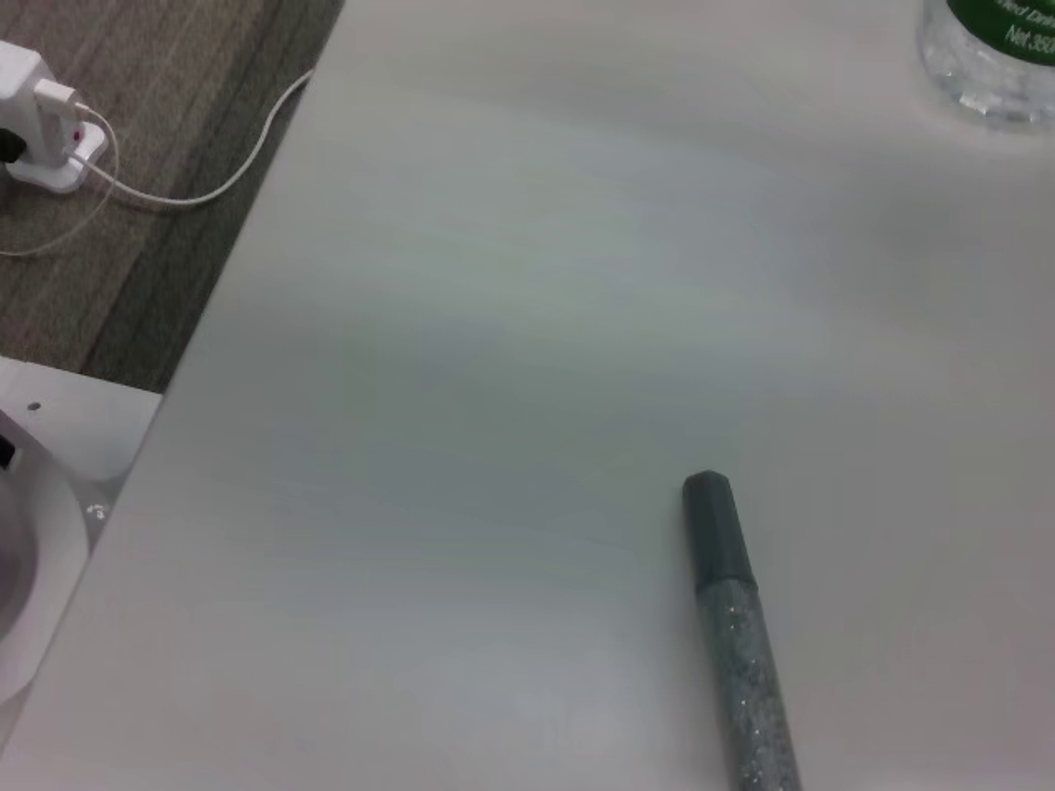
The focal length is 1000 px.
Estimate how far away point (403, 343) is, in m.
0.272
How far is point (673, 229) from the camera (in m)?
0.289
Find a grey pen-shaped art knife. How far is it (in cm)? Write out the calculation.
Position in the image: (734, 643)
Edges: (705, 640), (764, 628)
Size in pixels = √((764 − 705)² + (640 − 628)²) = 60 px
Real size ≈ 1.4 cm
Distance from the camera = focal length × real size / size in pixels = 1000 × 1.4 / 60 = 23.3 cm
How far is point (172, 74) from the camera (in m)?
1.272
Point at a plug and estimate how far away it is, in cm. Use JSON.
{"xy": [42, 116], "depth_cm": 107.2}
